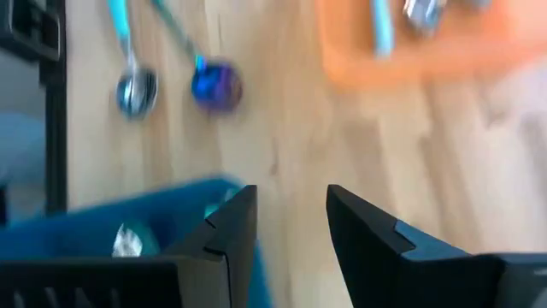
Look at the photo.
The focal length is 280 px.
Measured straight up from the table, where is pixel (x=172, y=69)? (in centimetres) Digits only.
0.0

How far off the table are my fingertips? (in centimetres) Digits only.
12.1

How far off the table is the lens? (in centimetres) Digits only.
23.2

